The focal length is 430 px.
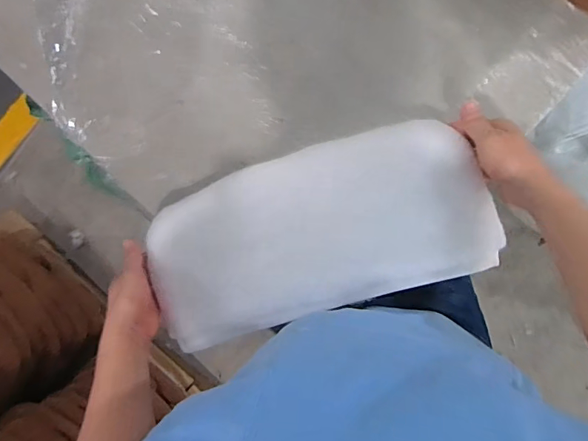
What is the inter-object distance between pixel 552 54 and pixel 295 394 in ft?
1.889

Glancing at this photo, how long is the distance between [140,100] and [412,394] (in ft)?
1.893

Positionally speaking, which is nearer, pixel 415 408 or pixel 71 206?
pixel 415 408

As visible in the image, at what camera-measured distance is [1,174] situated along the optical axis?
5.089 feet

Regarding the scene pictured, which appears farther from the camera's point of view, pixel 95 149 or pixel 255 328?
pixel 95 149

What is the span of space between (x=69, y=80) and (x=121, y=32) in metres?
0.109

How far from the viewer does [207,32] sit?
63.5 cm

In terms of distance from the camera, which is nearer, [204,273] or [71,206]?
[204,273]

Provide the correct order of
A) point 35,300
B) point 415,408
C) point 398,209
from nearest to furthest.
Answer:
1. point 415,408
2. point 398,209
3. point 35,300

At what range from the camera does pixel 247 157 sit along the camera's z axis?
645 millimetres

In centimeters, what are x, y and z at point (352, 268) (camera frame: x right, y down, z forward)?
(7.8, 6.4, 57.5)

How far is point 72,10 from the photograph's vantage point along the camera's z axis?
2.152 ft

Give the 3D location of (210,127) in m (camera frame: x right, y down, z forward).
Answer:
(-0.124, -0.139, 0.635)

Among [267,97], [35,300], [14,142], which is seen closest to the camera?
[267,97]

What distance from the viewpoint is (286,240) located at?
57.9cm

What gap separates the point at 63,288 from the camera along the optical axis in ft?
4.373

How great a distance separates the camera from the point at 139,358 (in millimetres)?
522

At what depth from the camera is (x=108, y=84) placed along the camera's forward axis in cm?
66.0

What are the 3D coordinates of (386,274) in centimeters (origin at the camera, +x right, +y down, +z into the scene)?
(12.4, 7.3, 57.0)

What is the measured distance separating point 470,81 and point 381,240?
252 mm

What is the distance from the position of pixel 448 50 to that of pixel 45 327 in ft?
3.966

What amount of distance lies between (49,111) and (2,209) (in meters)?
1.074

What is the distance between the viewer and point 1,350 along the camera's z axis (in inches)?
40.62
